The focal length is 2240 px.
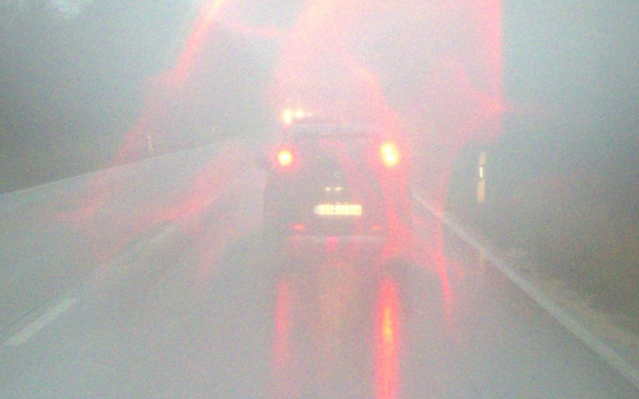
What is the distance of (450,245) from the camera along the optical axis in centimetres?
2382

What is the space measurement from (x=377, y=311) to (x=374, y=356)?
0.49m

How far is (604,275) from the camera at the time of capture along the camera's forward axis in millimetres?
21074

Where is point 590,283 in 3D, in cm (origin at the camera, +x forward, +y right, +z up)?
(2044, 248, -77)

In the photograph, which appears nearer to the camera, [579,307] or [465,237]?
[579,307]

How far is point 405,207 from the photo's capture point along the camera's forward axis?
2399 cm

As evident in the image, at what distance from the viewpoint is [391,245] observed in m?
24.1

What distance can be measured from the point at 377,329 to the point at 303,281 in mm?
949

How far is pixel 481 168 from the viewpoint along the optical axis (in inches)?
1454

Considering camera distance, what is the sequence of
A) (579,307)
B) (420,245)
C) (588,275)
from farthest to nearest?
1. (420,245)
2. (588,275)
3. (579,307)

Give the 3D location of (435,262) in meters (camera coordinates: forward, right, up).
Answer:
(24.08, 1.25, -0.67)

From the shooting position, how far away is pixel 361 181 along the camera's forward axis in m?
24.0

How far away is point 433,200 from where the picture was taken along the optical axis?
2404 centimetres

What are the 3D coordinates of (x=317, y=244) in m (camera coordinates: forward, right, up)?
(23.98, -0.02, -0.48)

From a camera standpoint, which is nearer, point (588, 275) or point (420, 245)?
point (588, 275)

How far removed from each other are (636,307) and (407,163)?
257 inches

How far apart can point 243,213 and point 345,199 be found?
1.10 meters

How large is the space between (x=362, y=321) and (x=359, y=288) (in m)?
0.35

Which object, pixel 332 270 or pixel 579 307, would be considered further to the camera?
pixel 332 270

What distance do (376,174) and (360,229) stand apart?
0.62 metres

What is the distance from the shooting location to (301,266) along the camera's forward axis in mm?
23899

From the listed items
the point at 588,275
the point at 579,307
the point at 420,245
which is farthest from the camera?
the point at 420,245

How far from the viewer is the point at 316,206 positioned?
2397 cm
